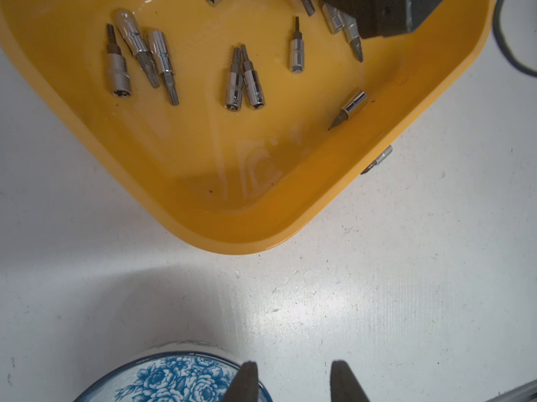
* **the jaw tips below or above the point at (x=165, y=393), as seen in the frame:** above
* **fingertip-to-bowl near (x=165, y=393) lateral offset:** left by 7 cm
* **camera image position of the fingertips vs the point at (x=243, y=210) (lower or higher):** lower
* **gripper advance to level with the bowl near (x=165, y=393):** 4 cm
